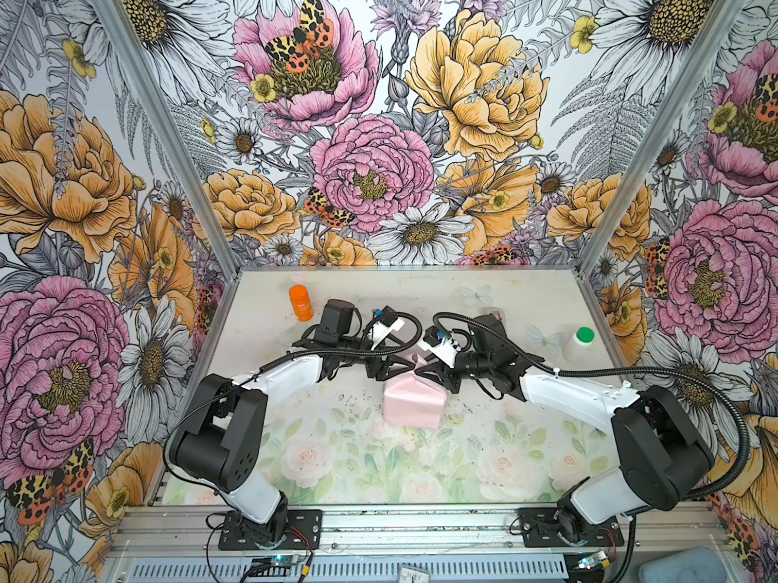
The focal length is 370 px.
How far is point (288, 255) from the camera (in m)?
1.257
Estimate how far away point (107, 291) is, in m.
0.740
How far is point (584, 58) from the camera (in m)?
0.823
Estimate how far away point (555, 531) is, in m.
0.743
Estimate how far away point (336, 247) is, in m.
1.222
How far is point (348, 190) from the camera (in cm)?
106.8
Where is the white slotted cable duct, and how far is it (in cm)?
(448, 568), 71.3 cm
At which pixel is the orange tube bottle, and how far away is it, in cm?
(300, 300), 105.1 cm
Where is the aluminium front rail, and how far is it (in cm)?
(426, 529), 76.5 cm
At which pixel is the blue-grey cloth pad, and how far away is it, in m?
(701, 563), 0.687 m
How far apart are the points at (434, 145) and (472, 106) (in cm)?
12.8
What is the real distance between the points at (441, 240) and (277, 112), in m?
0.599
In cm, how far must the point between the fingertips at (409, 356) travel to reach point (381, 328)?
12.3
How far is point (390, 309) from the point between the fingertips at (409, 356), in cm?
13.7
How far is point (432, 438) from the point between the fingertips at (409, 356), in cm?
21.3
